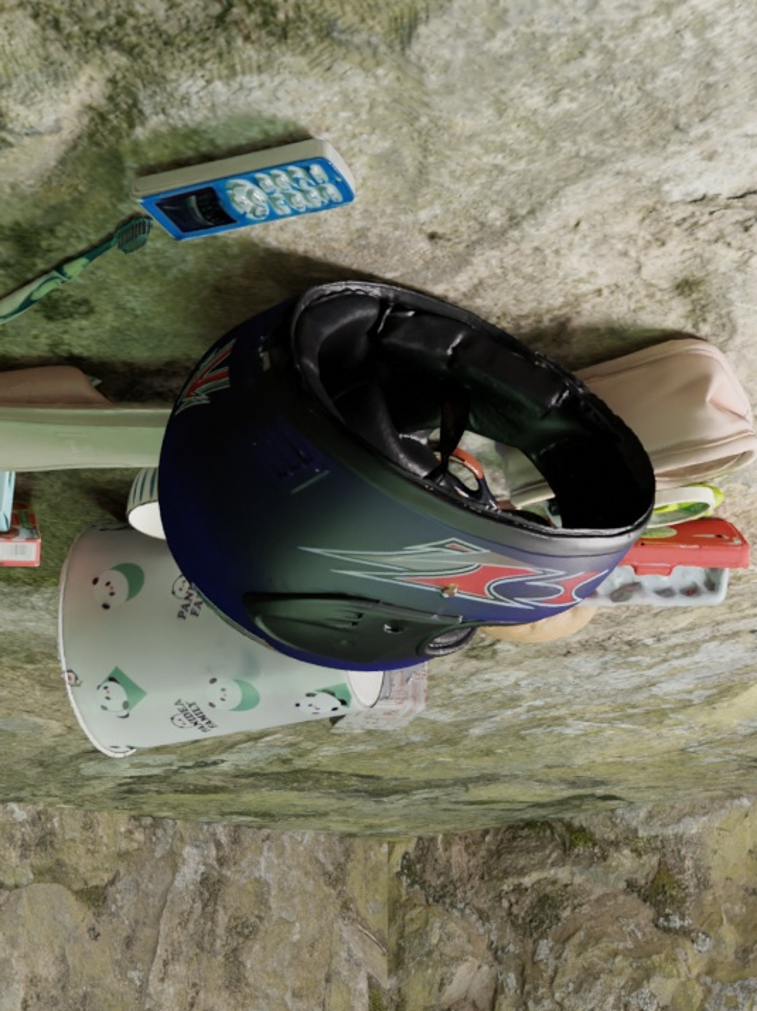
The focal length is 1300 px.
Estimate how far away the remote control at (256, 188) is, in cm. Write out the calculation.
Edge pixels: (145, 211), (347, 165)
Actual size across the view ≈ 12.0 cm
Size in pixels = √((347 − 145)² + (211 − 165)²) = 207 px
Depth = focal length × actual size ÷ size in pixels = 1300 × 12.0 ÷ 207 = 75.4 cm
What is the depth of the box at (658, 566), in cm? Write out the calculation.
Edge pixels: (588, 600), (749, 544)
Actual size across the view ≈ 17.0 cm
Size in pixels = √((749 − 588)² + (600 − 544)²) = 170 px
Depth = focal length × actual size ÷ size in pixels = 1300 × 17.0 ÷ 170 = 130.0 cm
